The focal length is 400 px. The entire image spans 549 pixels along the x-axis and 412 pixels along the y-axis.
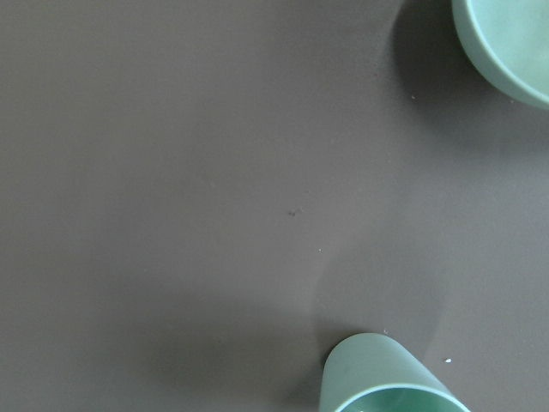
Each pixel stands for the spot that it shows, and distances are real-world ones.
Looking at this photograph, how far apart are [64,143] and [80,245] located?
66 mm

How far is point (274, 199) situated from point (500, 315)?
0.160 meters

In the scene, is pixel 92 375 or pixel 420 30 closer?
pixel 420 30

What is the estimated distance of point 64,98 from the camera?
0.251m

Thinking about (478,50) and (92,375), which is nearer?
(478,50)

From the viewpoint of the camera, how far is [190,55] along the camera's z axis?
246 mm

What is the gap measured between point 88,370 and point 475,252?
0.261 metres

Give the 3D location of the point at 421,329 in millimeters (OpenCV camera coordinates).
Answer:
(92, 79, 251)

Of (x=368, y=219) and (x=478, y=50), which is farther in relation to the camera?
(x=368, y=219)

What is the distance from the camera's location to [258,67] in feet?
0.802

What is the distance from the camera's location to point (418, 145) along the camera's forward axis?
0.799 ft

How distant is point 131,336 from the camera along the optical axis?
259 mm

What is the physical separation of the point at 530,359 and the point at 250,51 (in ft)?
0.854

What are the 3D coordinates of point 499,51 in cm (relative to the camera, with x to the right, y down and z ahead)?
(13.3, -9.1, 23.5)

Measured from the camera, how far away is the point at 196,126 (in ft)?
0.815

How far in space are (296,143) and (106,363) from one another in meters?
0.190

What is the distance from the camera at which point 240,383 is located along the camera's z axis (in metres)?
0.258

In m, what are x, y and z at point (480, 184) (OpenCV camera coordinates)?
(0.126, -0.013, 0.243)

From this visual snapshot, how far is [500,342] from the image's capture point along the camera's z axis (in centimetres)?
24.9

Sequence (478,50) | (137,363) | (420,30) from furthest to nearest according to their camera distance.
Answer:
(137,363) > (420,30) > (478,50)

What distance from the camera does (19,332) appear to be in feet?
0.861

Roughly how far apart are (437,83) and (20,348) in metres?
0.318

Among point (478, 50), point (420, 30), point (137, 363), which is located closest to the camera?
point (478, 50)
